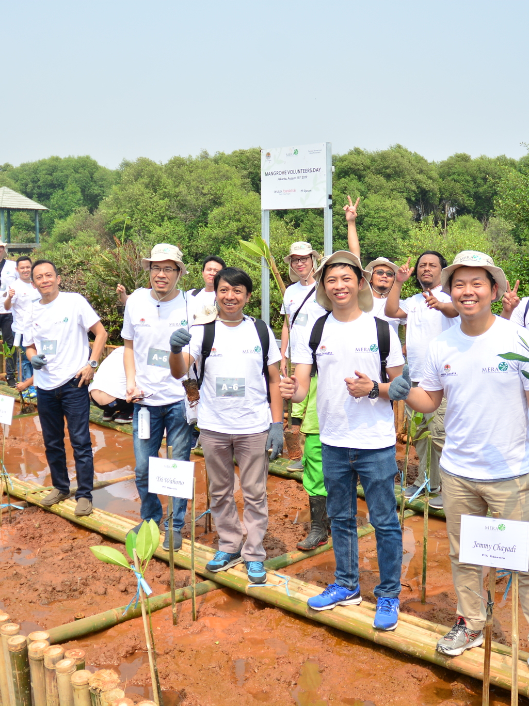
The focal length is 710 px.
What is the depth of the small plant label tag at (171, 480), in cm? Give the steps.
Endpoints: (148, 477), (194, 477)
True size ≈ 26.2 cm
Size in the image = 194 - 148 = 46 px
Distance from the camera = focal length × true size / size in the image = 710 × 26.2 / 46 = 404.4 cm
